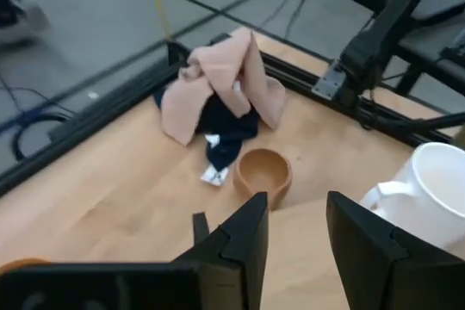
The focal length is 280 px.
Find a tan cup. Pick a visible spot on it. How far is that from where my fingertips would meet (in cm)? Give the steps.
Where the fingertips would meet: at (299, 206), depth ~ 11.0 cm
Tan cup: at (263, 173), depth ~ 48.0 cm
Ahead = object depth - fingertip depth = 48.0 - 11.0 = 37.0 cm
Right of the fingertips ~ -2.7 cm
Down from the fingertips ~ 0.8 cm
Straight-line distance = sqrt(ahead**2 + right**2 + down**2) = sqrt(37.0**2 + (-2.7)**2 + 0.8**2) = 37.1 cm
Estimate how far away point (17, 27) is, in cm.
173.9
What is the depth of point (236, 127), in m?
0.540
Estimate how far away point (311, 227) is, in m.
0.296
